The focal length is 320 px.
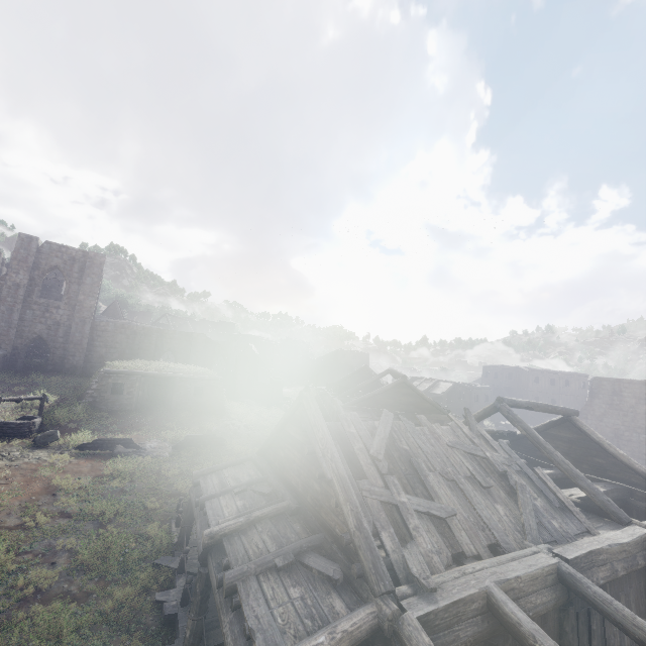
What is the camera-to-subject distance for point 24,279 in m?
26.0

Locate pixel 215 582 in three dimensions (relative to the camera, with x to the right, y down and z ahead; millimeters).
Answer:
(-2452, 5928, 7367)

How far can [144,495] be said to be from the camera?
14.8 meters

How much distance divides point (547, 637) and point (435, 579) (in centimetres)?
188

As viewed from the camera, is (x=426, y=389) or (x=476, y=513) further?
(x=426, y=389)

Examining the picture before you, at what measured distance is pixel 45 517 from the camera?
1205 cm

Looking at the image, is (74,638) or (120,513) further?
(120,513)

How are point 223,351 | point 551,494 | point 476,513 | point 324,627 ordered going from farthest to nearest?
point 223,351
point 551,494
point 476,513
point 324,627

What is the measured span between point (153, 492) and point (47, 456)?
595 cm

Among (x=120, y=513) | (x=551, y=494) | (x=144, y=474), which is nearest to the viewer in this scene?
(x=551, y=494)

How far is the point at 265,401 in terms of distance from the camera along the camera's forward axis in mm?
38281

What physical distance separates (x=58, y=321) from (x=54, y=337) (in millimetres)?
1386

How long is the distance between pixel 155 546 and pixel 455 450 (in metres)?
11.3

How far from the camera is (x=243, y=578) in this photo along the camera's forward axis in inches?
270

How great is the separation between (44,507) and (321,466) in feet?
41.2

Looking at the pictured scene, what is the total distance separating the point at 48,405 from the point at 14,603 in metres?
16.5

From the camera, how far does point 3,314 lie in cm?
2522

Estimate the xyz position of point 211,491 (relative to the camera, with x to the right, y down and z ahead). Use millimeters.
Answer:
(-3815, 5748, 11047)

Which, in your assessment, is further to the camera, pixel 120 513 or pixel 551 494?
pixel 120 513

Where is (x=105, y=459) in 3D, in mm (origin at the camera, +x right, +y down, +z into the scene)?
(-11469, 7212, 17031)

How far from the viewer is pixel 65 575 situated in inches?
389

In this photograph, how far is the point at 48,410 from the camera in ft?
68.3

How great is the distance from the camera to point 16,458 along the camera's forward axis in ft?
50.9
